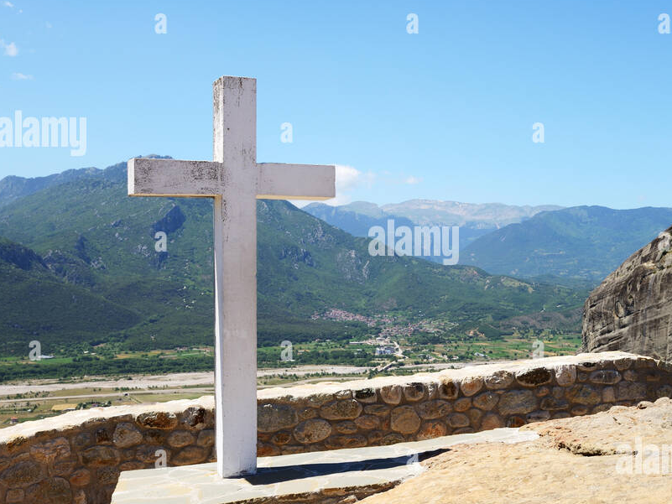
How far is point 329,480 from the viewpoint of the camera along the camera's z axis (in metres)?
5.51

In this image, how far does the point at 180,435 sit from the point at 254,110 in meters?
2.99

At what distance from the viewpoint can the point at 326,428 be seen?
22.6 ft

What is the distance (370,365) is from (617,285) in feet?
134

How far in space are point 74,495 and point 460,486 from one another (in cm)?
354

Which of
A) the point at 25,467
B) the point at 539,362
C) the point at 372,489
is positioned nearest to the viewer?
the point at 372,489

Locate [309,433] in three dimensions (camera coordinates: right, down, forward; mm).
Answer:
(-240, 1719, 6853)

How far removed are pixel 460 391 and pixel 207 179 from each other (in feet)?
10.4

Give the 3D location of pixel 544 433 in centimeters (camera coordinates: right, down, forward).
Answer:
(177, 154, 595)

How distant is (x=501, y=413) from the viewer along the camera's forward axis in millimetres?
7199

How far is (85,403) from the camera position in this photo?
199 ft

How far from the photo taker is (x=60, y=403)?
2635 inches

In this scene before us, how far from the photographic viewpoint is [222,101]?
5964 mm

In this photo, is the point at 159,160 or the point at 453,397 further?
the point at 453,397

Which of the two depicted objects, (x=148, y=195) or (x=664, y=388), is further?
(x=664, y=388)

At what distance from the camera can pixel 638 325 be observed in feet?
128

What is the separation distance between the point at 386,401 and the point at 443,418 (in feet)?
1.98

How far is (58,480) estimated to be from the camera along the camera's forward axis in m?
6.43

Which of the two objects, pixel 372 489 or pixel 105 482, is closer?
pixel 372 489

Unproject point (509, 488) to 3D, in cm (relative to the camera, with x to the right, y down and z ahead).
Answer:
(113, 155, 461)

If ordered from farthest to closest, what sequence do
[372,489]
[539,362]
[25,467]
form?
1. [539,362]
2. [25,467]
3. [372,489]

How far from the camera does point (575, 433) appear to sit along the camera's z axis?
18.7ft

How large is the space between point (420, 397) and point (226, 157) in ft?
9.65
